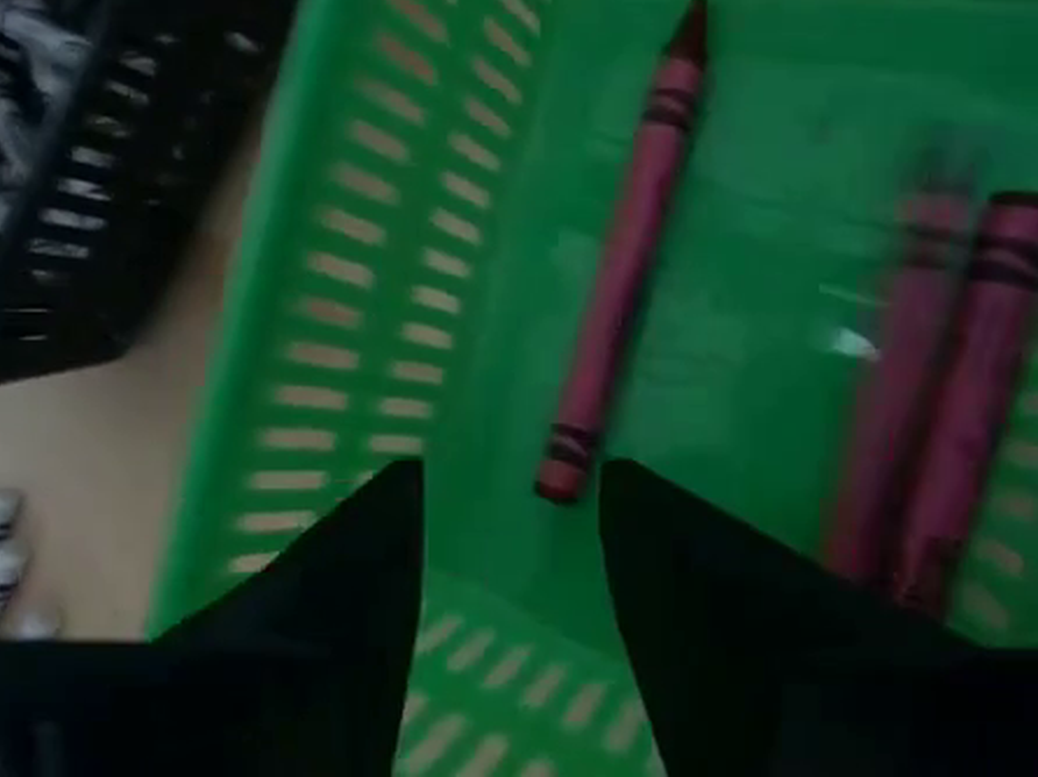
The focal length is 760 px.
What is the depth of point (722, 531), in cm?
8.0
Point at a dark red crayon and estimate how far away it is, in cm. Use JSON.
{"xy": [620, 266], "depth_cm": 13.3}
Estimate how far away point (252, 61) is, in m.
0.17
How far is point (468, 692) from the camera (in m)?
0.14
